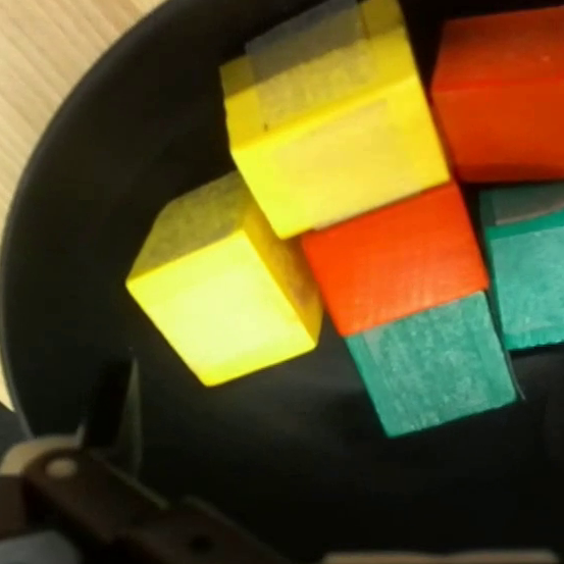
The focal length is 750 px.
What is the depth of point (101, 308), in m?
0.193
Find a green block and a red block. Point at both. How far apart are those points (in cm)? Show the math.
Green block: pixel (444, 376), depth ≈ 18.1 cm
Red block: pixel (394, 259), depth ≈ 16.3 cm
Gap across the image ≈ 3.1 cm
Depth gap = 18.1 - 16.3 = 1.8 cm
Distance = sqrt(gap across the image^2 + depth gap^2) = sqrt(3.1^2 + 1.8^2) = 3.6 cm
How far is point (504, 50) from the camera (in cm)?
14.8
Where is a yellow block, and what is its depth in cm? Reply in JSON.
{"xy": [253, 325], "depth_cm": 16.8}
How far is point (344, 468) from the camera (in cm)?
22.8
